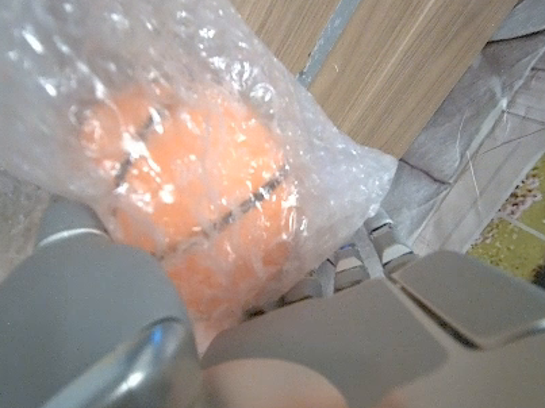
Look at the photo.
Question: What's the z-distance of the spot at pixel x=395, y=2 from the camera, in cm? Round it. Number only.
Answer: 27

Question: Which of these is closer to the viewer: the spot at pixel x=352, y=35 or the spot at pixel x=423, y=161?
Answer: spot at pixel x=352, y=35

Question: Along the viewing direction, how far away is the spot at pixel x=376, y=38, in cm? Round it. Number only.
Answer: 28

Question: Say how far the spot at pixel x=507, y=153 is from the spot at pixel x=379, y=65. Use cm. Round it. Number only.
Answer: 20

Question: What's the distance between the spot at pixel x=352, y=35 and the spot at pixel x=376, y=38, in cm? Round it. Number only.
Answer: 3

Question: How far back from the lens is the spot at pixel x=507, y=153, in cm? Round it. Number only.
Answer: 38

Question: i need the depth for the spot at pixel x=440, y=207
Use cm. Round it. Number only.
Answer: 42

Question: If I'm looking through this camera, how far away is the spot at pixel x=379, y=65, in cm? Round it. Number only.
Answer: 31

